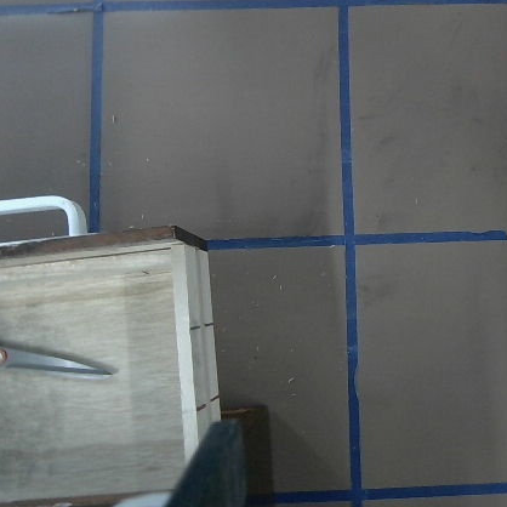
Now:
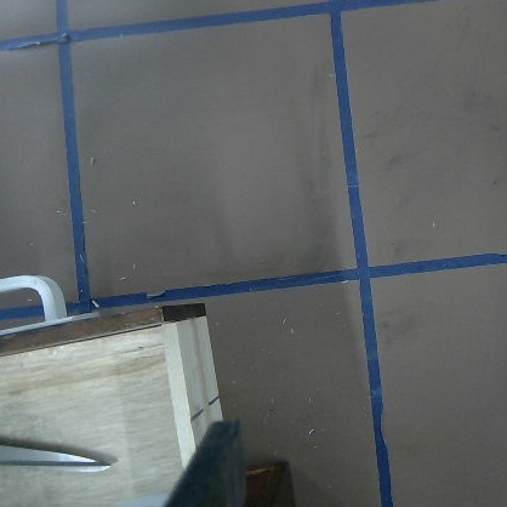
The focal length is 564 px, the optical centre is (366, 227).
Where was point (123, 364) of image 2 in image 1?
[130, 287]
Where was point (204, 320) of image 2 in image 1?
[205, 256]
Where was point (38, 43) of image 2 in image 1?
[75, 9]
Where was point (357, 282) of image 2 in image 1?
[343, 247]
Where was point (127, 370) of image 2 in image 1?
[135, 292]
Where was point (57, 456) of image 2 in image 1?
[64, 363]
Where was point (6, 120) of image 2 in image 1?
[38, 76]
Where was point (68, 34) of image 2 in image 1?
[103, 4]
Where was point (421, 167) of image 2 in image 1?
[409, 150]
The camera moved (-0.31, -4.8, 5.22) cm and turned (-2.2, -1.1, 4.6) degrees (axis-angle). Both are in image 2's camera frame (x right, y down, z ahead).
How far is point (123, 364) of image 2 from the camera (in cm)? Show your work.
In image 1: (130, 287)
Lens distortion: small
Corrected for the turn = (130, 287) rotated by (2.2, 1.1, -4.6) degrees = (148, 283)
Disparity in y = 283 - 364 = -81 px
Pixels from centre = 283 - 227 = 56 px
Depth = (focal length * move down - pixels from centre * move ahead) / disparity = (564 * (-4.8) - 56 * 5.22) / (-81) = (-2707.2 - 292.32) / (-81) = -2999.52 / (-81) = 37.0 cm
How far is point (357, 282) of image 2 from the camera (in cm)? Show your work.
In image 1: (343, 247)
Lens distortion: small
Corrected for the turn = (343, 247) rotated by (2.2, 1.1, -4.6) degrees = (355, 227)
Disparity in y = 227 - 282 = -55 px
Pixels from centre = 227 - 227 = 0 px
Depth = (focal length * move down - pixels from centre * move ahead) / disparity = (564 * (-4.8) - 0 * 5.22) / (-55) = (-2707.2 - 0) / (-55) = -2707.2 / (-55) = 49.2 cm
